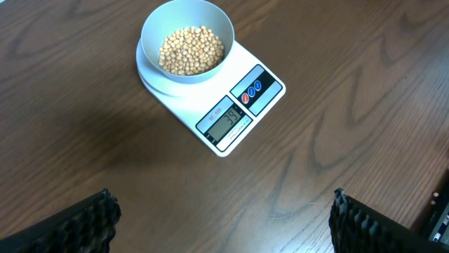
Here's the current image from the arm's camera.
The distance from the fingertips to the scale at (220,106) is 24.9cm.
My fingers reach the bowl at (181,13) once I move 6.3cm left, 7.4cm up and 28.9cm forward.
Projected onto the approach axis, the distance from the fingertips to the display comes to 23.6cm.
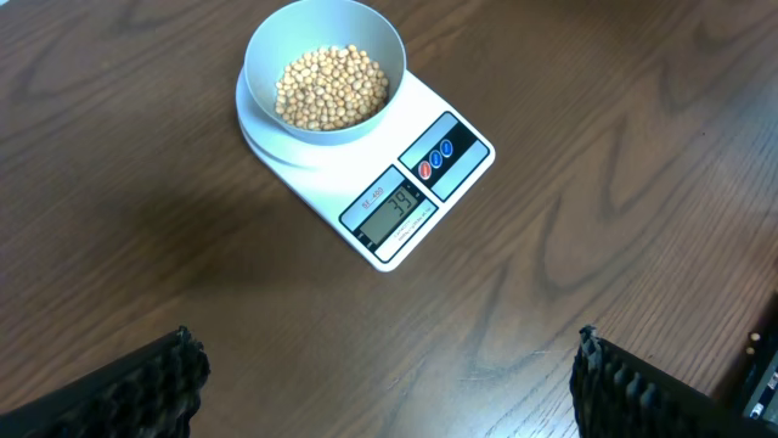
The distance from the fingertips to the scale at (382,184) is 24.8cm.
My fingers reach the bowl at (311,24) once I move 6.5cm left, 7.3cm up and 28.9cm forward.
